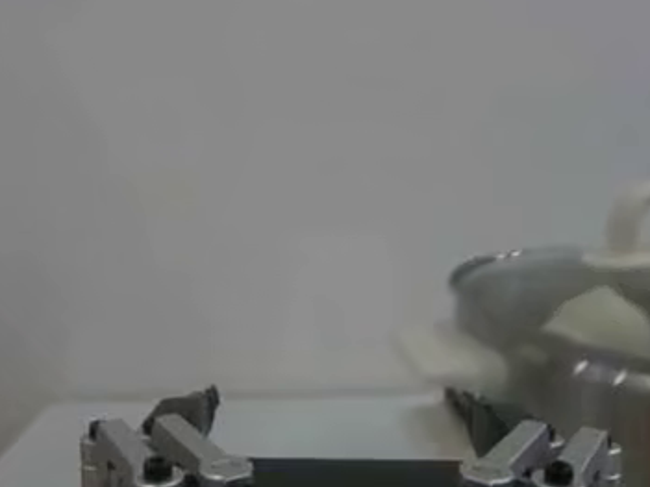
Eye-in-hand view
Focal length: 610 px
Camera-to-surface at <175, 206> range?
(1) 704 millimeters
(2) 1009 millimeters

(1) 704 millimeters

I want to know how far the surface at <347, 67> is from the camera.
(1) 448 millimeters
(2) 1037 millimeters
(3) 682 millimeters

(3) 682 millimeters

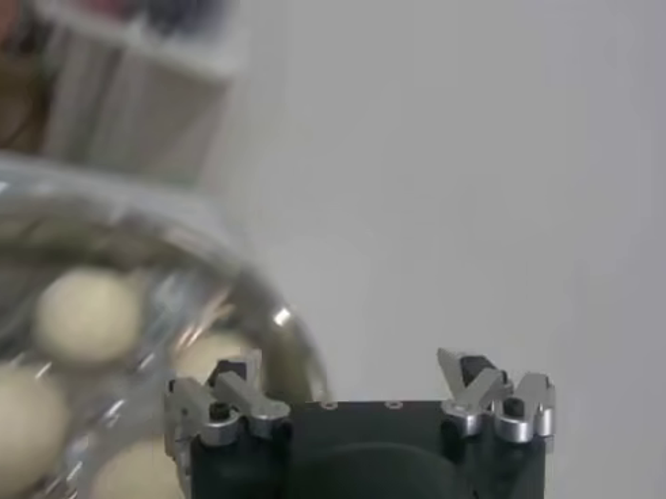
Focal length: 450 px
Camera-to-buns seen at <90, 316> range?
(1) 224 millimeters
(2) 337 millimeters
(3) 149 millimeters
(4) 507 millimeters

(2) 337 millimeters

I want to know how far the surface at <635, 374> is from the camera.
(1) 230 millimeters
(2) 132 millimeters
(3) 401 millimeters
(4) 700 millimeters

(3) 401 millimeters

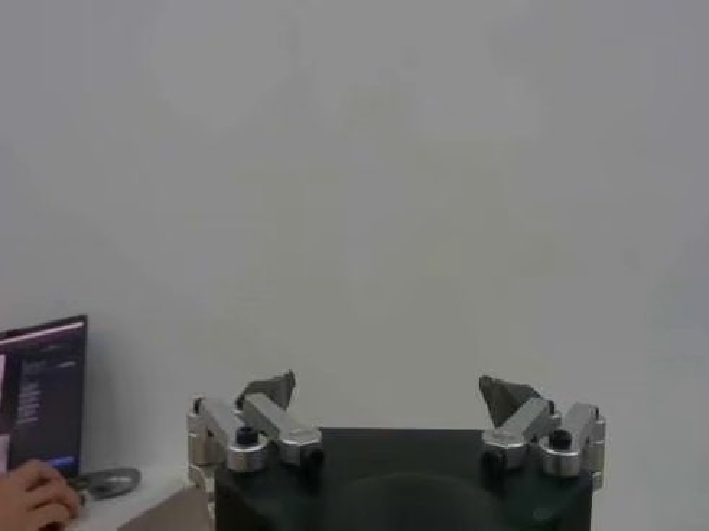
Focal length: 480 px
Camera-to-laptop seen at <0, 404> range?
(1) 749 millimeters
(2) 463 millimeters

(1) 749 millimeters

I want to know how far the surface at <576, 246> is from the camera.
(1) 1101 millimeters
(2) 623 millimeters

(2) 623 millimeters

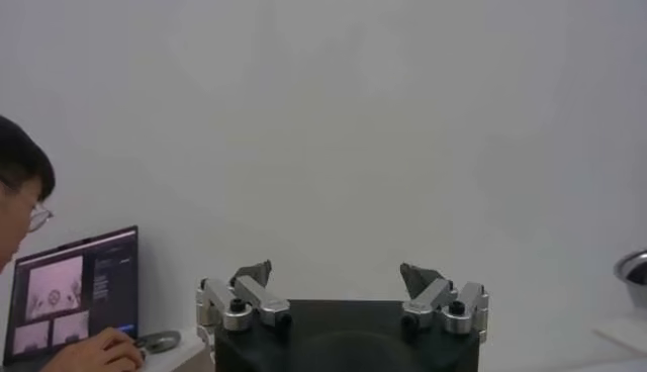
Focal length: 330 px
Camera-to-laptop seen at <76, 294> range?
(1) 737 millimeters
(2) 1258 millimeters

(1) 737 millimeters

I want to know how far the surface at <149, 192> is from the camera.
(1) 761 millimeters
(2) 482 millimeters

(1) 761 millimeters

